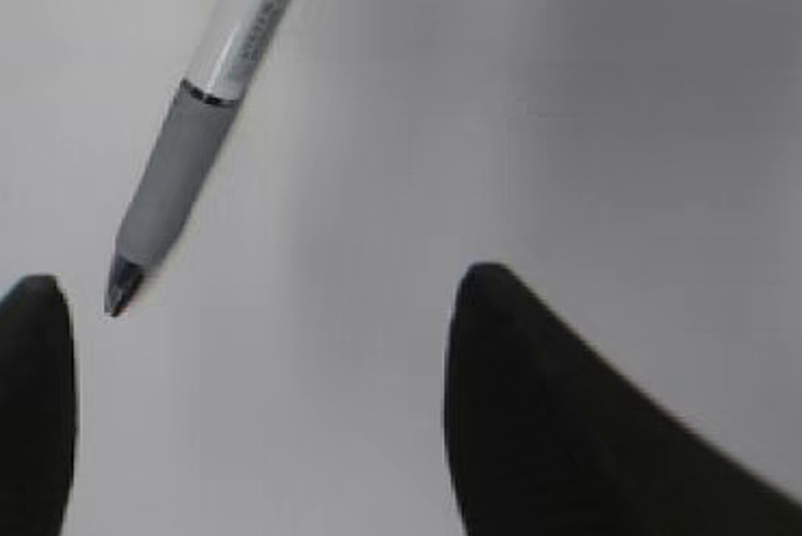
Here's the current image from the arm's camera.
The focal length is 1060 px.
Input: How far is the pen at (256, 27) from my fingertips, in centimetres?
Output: I'd put it at 8.8 centimetres.
